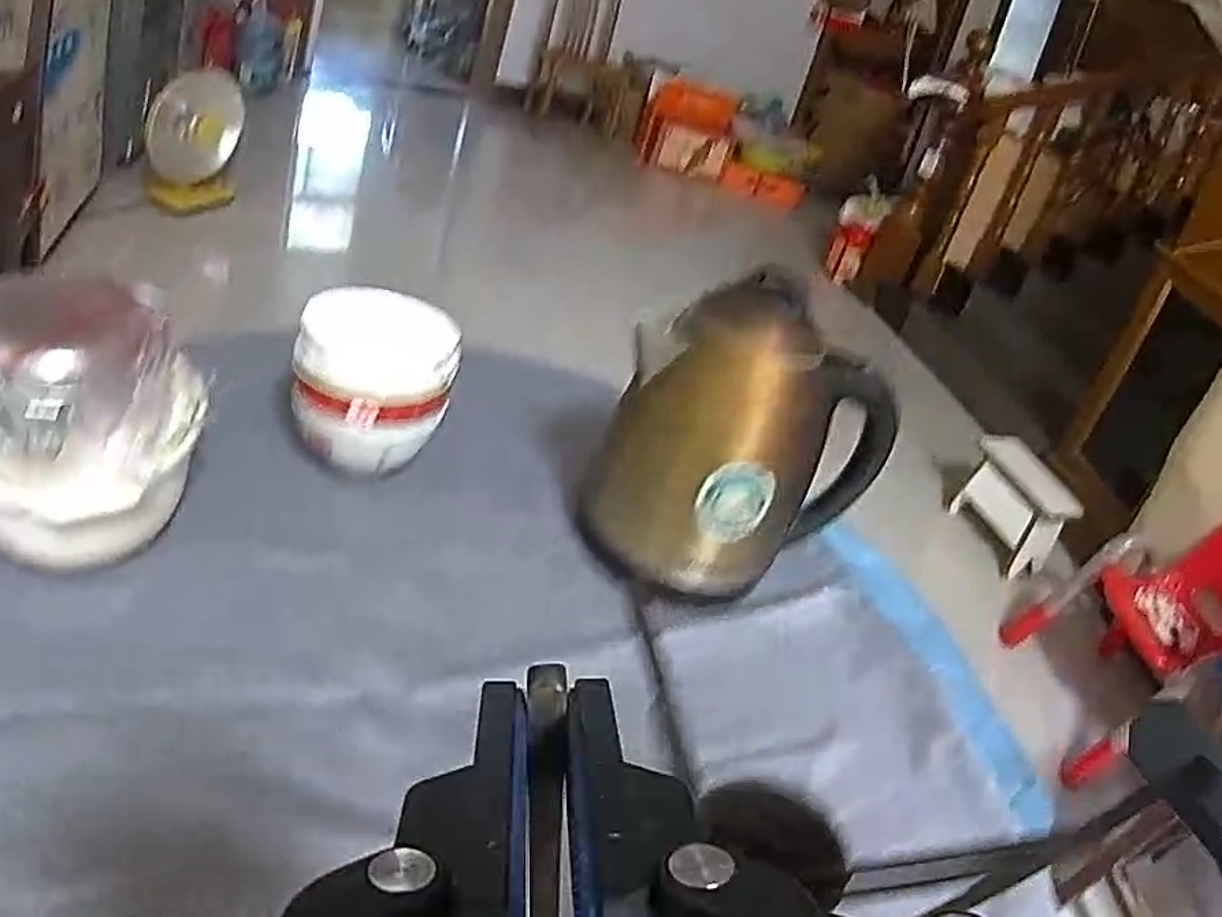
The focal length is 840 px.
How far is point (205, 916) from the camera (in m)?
0.343
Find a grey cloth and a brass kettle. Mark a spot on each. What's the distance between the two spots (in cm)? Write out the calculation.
Grey cloth: at (11, 757), depth ≈ 37.2 cm
Brass kettle: at (695, 485), depth ≈ 54.4 cm
Difference in the image plane ≈ 41.3 cm
Depth difference = 54.4 - 37.2 = 17.2 cm
Straight-line distance = √(difference in the image plane² + depth difference²) = √(41.3² + 17.2²) = 44.7 cm
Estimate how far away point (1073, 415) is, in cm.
229.2
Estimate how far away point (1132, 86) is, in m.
2.555
